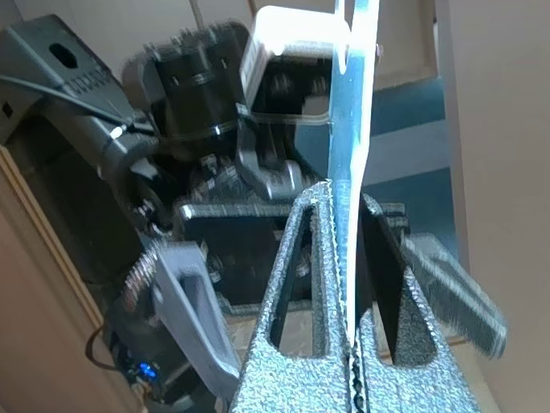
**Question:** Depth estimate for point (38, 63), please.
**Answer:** Around 15.3 in.

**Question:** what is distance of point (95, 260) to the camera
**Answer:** Around 17.7 in.

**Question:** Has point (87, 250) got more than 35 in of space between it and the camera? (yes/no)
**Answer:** No.

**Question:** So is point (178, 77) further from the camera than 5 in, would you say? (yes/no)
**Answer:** Yes.

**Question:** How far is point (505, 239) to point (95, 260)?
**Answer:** roughly 26.6 in

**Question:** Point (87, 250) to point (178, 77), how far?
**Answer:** Approximately 8.7 in.

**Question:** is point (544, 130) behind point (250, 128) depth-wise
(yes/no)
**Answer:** Yes.

